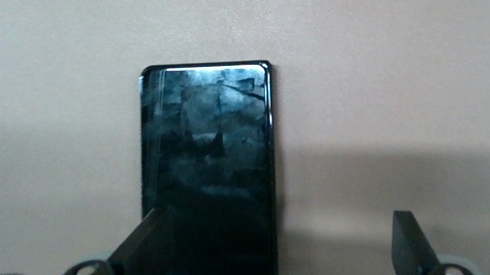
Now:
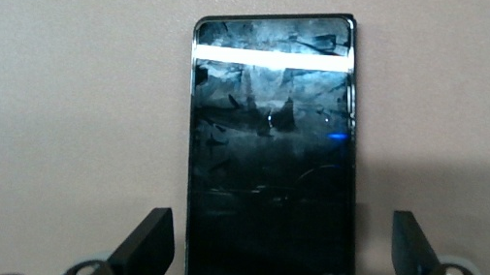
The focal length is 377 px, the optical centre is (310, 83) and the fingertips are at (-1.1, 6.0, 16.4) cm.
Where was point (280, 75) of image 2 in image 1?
[211, 112]
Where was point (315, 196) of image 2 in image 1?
[243, 206]
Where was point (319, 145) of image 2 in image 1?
[244, 168]
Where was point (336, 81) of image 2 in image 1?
[256, 116]
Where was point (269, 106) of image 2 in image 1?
[203, 137]
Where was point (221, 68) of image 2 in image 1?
[164, 108]
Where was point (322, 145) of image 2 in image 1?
[247, 168]
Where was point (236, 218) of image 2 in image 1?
[182, 228]
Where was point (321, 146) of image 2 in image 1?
[246, 168]
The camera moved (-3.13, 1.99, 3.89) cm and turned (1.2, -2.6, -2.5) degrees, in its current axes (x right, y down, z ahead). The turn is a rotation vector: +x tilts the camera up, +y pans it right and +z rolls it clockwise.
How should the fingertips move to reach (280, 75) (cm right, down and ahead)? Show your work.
Same point in image 1: (211, 112)
Lens distortion: small
Without the rotation = (211, 112) rotated by (-1.2, 2.6, 2.5) degrees = (228, 116)
Shift in x = 228 - 280 = -52 px
Pixels from centre = 228 - 310 = -82 px
Depth = (focal length * move right - pixels from centre * move ahead) / shift = (377 * (-3.13) - (-82) * 3.89) / (-52) = (-1180.01 - (-318.98)) / (-52) = -861.03 / (-52) = 16.6 cm
Right of the camera = (x - centre x) * depth / focal length = (280 - 310) * 16.6 / 377 = -1.3 cm
Down from the camera = (y - centre y) * depth / focal length = (75 - 83) * 16.6 / 377 = -0.4 cm
From the fingertips = (right, down, depth) - fingertips = (-1.3, -0.4, 16.6) - (-1.1, 6.0, 16.4) = (-0.2, -6.4, 0.2) cm
If I closed now, would that point be between the fingertips? no
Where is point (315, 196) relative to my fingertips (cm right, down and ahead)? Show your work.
Same point in image 1: (243, 206)
Lens distortion: small
Without the rotation = (243, 206) rotated by (-1.2, 2.6, 2.5) degrees = (255, 211)
Shift in x = 255 - 315 = -60 px
Pixels from centre = 255 - 310 = -55 px
Depth = (focal length * move right - pixels from centre * move ahead) / shift = (377 * (-3.13) - (-55) * 3.89) / (-60) = (-1180.01 - (-213.95)) / (-60) = -966.06 / (-60) = 16.1 cm
Right of the camera = (x - centre x) * depth / focal length = (315 - 310) * 16.1 / 377 = 0.2 cm
Down from the camera = (y - centre y) * depth / focal length = (196 - 83) * 16.1 / 377 = 4.8 cm
From the fingertips = (right, down, depth) - fingertips = (0.2, 4.8, 16.1) - (-1.1, 6.0, 16.4) = (1.3, -1.2, -0.3) cm
If I closed now, would that point be between the fingertips? maybe
